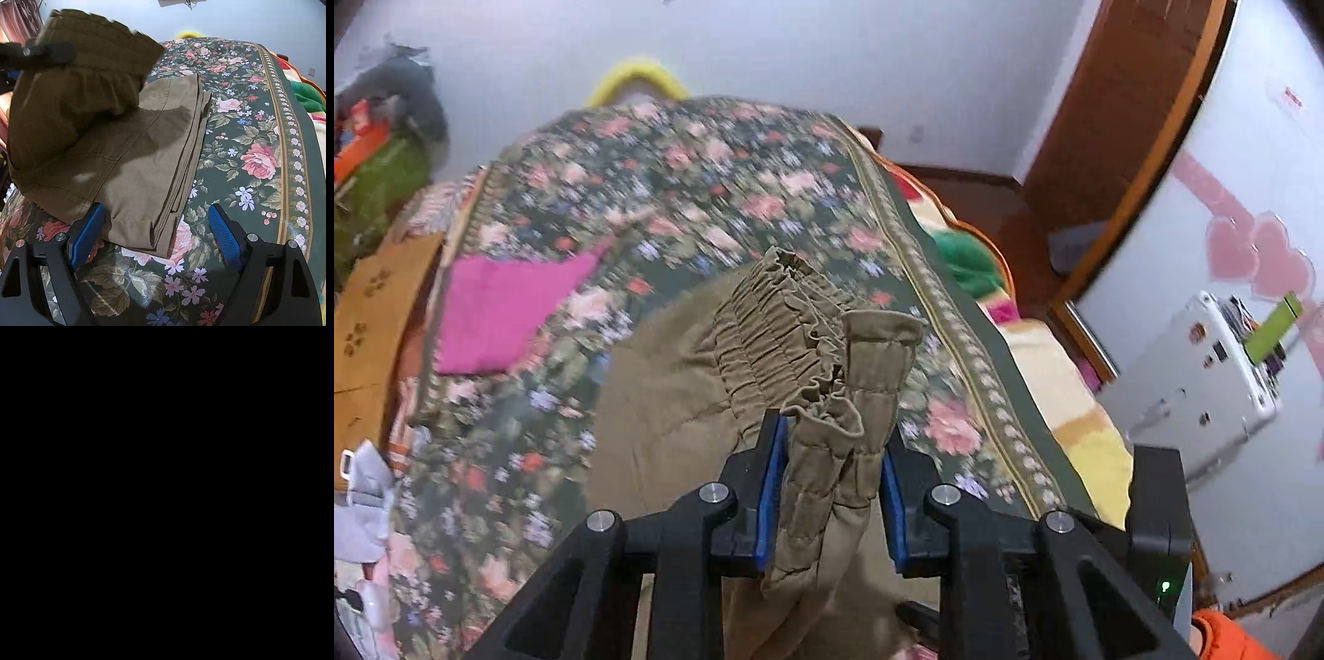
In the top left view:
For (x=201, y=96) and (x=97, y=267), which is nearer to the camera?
(x=97, y=267)

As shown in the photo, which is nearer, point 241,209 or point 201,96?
point 241,209

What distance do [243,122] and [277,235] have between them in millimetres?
186

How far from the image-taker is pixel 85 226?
78 millimetres

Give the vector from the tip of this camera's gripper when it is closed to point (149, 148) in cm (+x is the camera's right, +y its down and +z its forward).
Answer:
(-1.0, -5.6, 4.2)

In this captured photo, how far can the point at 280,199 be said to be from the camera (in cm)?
11.8

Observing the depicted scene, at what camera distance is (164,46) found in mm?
611

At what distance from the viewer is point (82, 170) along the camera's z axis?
0.14 meters

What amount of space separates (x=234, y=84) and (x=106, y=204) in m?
0.38

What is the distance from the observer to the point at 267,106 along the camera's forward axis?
0.22 meters

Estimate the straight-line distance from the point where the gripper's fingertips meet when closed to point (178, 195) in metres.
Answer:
0.02

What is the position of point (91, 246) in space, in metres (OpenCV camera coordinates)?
(-0.043, 0.051, 0.077)

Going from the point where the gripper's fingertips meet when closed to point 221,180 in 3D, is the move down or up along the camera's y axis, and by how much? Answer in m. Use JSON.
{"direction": "up", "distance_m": 0.021}

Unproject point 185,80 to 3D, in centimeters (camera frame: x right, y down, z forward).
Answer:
(5.0, -17.5, 29.4)

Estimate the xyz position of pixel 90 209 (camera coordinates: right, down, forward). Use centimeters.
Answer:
(-5.1, 3.2, 9.7)

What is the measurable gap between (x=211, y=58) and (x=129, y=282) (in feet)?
2.14

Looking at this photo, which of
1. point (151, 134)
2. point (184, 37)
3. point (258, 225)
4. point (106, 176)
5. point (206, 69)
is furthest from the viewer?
point (184, 37)

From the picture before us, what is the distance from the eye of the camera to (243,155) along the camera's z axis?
178 mm

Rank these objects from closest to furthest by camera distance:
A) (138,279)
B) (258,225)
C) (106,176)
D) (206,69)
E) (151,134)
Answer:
(138,279), (258,225), (106,176), (151,134), (206,69)

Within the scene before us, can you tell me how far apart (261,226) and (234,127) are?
16.4cm

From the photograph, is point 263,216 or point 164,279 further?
point 263,216

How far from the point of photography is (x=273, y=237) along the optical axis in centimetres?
9.4

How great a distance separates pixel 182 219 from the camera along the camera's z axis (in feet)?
0.41

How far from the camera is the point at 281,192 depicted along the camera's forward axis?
0.402 ft

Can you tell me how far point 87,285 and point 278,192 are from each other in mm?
185

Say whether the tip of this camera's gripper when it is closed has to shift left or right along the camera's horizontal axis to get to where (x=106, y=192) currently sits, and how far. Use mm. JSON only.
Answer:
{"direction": "left", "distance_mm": 44}

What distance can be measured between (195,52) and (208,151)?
0.57m
